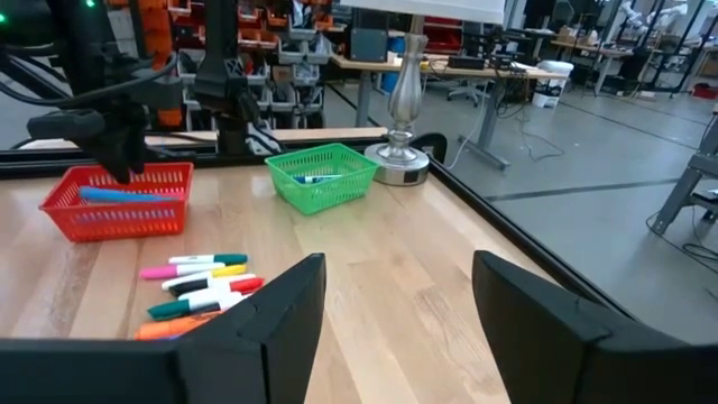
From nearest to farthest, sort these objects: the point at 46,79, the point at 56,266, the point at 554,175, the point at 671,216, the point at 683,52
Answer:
the point at 56,266, the point at 46,79, the point at 671,216, the point at 554,175, the point at 683,52

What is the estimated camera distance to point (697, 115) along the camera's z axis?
4.993 metres

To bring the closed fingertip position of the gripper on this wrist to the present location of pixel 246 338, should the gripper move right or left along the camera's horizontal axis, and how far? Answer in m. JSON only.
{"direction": "left", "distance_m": 0.029}

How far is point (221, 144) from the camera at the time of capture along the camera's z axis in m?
0.652

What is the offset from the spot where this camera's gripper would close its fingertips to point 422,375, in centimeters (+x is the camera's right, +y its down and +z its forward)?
(4.5, 13.7, 21.7)

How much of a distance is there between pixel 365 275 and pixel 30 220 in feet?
1.426

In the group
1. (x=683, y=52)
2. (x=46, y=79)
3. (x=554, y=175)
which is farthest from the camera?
(x=683, y=52)

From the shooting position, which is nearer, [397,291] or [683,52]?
[397,291]

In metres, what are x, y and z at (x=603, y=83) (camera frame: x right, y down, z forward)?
(3.709, -1.843, 5.485)

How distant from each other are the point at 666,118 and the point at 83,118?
6378mm

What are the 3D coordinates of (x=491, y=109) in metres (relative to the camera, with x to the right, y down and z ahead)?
(1.077, -0.776, 2.958)

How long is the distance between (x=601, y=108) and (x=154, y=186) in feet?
19.979

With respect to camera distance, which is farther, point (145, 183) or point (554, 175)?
point (554, 175)

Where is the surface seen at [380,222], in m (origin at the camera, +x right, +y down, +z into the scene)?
(0.030, 0.028, 0.542)

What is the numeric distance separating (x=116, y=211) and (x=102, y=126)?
0.113m

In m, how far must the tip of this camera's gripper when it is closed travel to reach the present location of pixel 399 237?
0.409

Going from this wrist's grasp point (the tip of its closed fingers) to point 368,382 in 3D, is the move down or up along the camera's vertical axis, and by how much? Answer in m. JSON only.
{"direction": "down", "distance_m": 0.137}

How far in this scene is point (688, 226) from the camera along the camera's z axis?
96.21 inches

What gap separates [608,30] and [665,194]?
3.312m

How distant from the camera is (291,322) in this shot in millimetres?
71

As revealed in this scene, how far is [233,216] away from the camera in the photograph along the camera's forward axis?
1.696 ft

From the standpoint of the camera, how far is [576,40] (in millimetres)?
5041

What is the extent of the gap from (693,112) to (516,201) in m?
4.582

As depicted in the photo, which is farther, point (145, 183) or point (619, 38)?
point (619, 38)

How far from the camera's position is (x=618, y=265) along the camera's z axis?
1.983m

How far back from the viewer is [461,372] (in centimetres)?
33.4

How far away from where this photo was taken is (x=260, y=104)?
214.7 centimetres
